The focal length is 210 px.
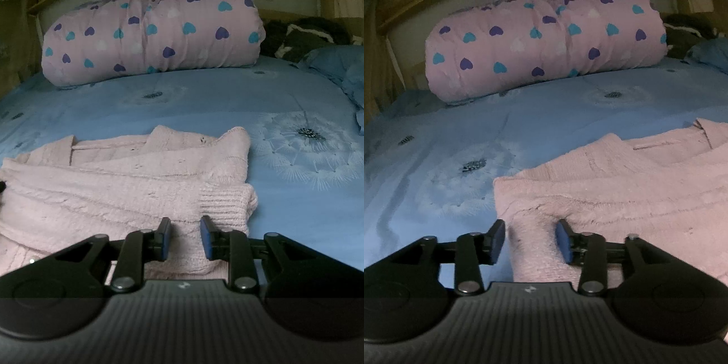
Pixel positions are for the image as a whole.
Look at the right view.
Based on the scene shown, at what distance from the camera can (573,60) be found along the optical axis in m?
0.569

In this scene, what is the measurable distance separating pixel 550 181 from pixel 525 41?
1.745 feet

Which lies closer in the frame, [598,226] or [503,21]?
[598,226]

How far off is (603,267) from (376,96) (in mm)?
1355

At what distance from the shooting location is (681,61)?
2.197ft

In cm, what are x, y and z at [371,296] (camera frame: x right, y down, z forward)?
(-5.4, 3.7, 4.1)

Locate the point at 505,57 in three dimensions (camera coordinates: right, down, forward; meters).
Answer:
(-0.115, -0.375, 0.542)

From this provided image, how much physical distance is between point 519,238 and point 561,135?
228mm

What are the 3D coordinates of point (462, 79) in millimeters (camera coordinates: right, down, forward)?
(-263, -329, 579)

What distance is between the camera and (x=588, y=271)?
7.3cm

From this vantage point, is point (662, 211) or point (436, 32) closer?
point (662, 211)

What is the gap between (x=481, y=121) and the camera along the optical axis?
0.473 m

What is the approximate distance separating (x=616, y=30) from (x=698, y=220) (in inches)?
24.44

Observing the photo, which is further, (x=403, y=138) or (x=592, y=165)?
(x=403, y=138)

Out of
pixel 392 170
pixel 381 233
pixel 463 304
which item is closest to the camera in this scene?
pixel 463 304

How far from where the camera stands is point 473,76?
0.573 m

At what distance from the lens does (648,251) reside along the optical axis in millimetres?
86

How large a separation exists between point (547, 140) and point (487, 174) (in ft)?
0.361

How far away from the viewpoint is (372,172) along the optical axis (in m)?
0.397

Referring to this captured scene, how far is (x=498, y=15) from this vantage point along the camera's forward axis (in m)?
0.503

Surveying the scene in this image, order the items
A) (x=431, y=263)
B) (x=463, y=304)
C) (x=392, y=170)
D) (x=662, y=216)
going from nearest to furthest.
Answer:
1. (x=463, y=304)
2. (x=431, y=263)
3. (x=662, y=216)
4. (x=392, y=170)

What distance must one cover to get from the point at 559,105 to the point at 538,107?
0.173ft

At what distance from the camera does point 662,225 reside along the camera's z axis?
14.0 cm
